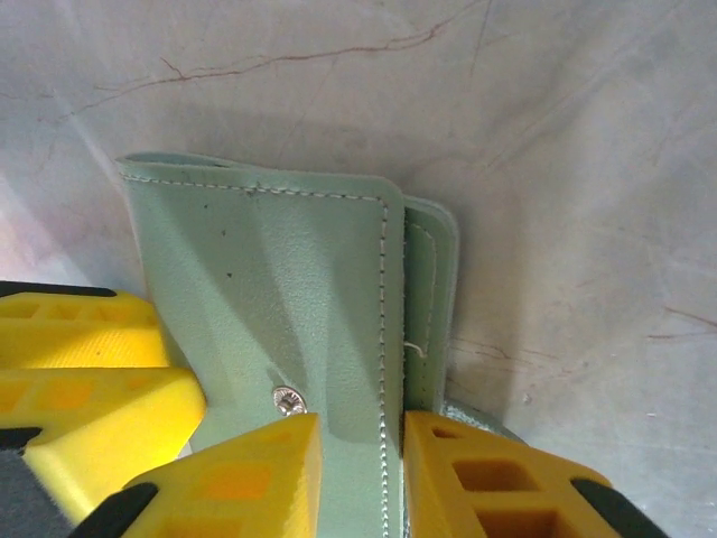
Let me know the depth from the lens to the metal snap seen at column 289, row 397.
Approximately 10.0 centimeters.

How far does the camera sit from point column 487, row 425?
Depth: 8.6 centimeters.

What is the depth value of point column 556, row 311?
Point column 556, row 311 sits about 7.1 centimeters away.

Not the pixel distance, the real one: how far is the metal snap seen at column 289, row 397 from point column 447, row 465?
roughly 4.3 centimeters

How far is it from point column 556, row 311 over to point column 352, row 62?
The distance is about 5.4 centimeters.

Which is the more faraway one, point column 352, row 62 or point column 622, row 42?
Point column 352, row 62, by depth.

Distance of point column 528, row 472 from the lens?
It's roughly 6.5 centimeters from the lens.

